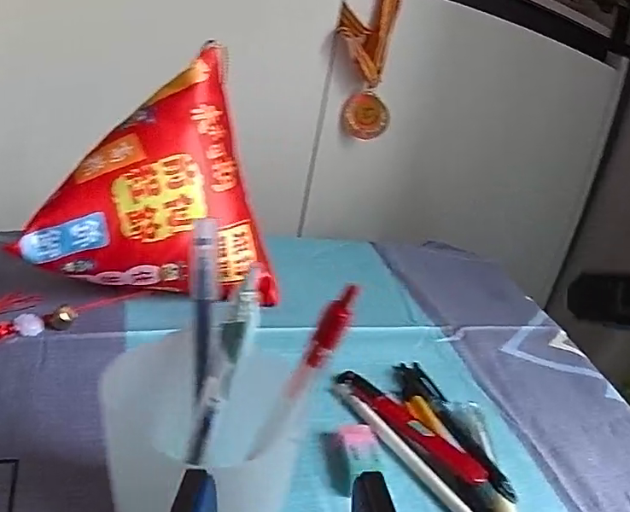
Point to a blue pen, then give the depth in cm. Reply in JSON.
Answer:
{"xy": [204, 318], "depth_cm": 20.1}

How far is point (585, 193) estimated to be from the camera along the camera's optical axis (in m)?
0.896

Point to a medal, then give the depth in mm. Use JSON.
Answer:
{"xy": [366, 113], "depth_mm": 704}

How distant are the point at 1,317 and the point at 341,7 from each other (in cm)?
55.1

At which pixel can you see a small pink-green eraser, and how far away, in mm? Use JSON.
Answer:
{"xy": [358, 450], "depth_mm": 273}

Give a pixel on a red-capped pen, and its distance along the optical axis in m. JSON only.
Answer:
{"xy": [315, 352], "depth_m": 0.174}

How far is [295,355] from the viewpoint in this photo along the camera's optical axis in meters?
0.359

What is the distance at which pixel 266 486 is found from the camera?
166 millimetres

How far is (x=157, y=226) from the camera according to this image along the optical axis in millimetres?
344

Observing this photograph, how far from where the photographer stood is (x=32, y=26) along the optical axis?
1.767ft

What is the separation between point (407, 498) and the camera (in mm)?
261

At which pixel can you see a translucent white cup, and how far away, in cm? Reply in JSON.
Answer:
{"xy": [195, 446], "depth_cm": 19.6}

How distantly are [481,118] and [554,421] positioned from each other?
546 mm

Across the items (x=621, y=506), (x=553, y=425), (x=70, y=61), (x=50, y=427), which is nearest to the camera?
(x=50, y=427)

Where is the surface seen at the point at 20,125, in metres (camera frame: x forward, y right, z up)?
(0.588, -0.371, 0.185)

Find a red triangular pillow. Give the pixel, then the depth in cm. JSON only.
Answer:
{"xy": [153, 207], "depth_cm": 34.0}

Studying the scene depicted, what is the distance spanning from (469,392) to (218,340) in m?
0.230

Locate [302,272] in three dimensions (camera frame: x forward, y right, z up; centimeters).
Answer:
(47.6, -1.1, -1.5)

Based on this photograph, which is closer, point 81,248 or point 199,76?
point 81,248

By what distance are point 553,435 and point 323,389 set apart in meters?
0.172

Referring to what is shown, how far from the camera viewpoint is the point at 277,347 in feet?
1.188

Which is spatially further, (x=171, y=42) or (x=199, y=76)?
(x=171, y=42)

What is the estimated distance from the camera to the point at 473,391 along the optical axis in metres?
0.363
